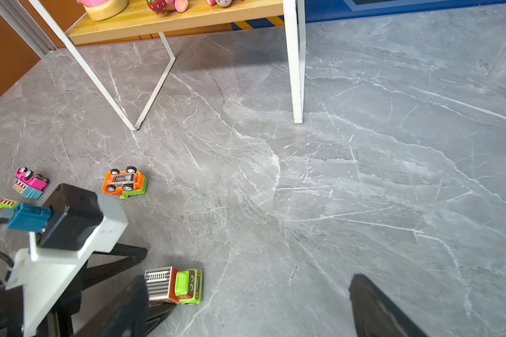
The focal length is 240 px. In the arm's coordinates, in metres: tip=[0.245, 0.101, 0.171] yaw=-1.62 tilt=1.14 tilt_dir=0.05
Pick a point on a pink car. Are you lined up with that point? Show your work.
Pink car: at (26, 175)
Where the gripper would land if lowered vertically: (283, 322)
Gap right in the image ~ -0.372 m
Gap up in the image ~ 0.182 m
Image right, in the arm's axes = (cos(yaw), sin(yaw)) = (cos(-1.62), sin(-1.62)) = (-0.049, -0.999)
Image up, in the arm's axes = (-sin(yaw), cos(yaw)) = (0.999, -0.049)
Move = gap right * image right + gap up * image up = -0.372 * (-0.049, -0.999) + 0.182 * (0.999, -0.049) = (0.200, 0.363) m
Goal = tip + move = (0.245, 0.101) + (0.200, 0.363) = (0.445, 0.464) m
Distance to move = sqrt(0.200**2 + 0.363**2) = 0.414 m
Lined up (within 0.02 m)? 0.414 >= 0.02, so no
